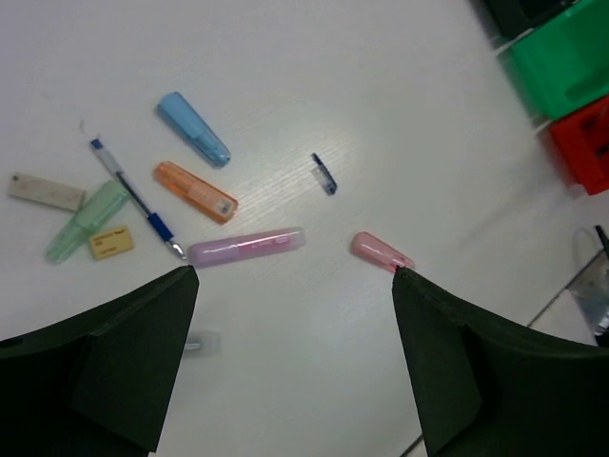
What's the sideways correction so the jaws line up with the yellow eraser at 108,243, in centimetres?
left: 17.0
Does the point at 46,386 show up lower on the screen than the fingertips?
yep
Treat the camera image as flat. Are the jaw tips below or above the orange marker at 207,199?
below
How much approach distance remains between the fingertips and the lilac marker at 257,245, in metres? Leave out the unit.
0.149
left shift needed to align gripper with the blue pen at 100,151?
yep
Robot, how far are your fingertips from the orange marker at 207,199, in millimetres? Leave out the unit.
238
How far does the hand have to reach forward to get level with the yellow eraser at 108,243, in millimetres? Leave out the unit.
123
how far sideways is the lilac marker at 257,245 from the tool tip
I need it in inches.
left: 1.7
